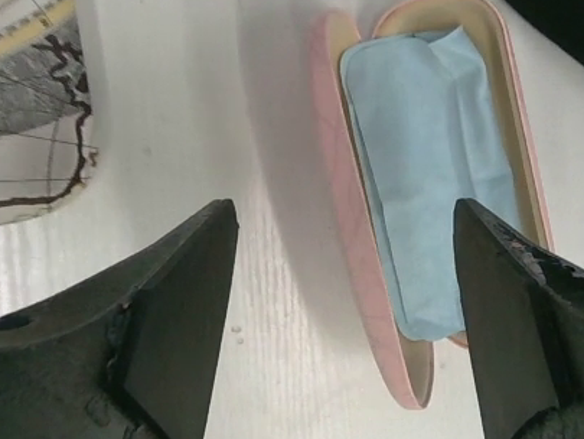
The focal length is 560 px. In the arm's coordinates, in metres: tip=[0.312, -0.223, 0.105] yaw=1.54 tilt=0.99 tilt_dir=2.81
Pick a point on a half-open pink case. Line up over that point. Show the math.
Half-open pink case: at (339, 153)
Going straight down, the gripper lands at: (251, 195)
Error right in the picture ≈ 0.017 m
Error up in the picture ≈ 0.017 m
Picture right, in the arm's axes = (cos(yaw), sin(yaw)) = (cos(1.54), sin(1.54)) = (0.031, 1.000)
Picture up, in the arm's axes = (-sin(yaw), cos(yaw)) = (-1.000, 0.031)
Move = error right * picture right + error up * picture up = 0.017 * (0.031, 1.000) + 0.017 * (-1.000, 0.031) = (-0.016, 0.018) m
Goal = tip + move = (0.312, -0.223) + (-0.016, 0.018) = (0.296, -0.205) m
Length of the move = sqrt((-0.016)^2 + 0.018^2) = 0.024 m
Lined up before the move (within 0.02 m)? 0.024 >= 0.02, so no
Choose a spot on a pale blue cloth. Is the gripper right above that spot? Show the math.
Pale blue cloth: at (430, 148)
Going straight down, the gripper lands at: (251, 195)
Error right in the picture ≈ 0.076 m
Error up in the picture ≈ 0.020 m
Picture right, in the arm's axes = (cos(yaw), sin(yaw)) = (cos(1.54), sin(1.54)) = (0.031, 1.000)
Picture up, in the arm's axes = (-sin(yaw), cos(yaw)) = (-1.000, 0.031)
Move = error right * picture right + error up * picture up = 0.076 * (0.031, 1.000) + 0.020 * (-1.000, 0.031) = (-0.018, 0.077) m
Goal = tip + move = (0.312, -0.223) + (-0.018, 0.077) = (0.294, -0.146) m
Length of the move = sqrt((-0.018)^2 + 0.077^2) = 0.079 m
Lined up (within 0.02 m)? 0.079 >= 0.02, so no
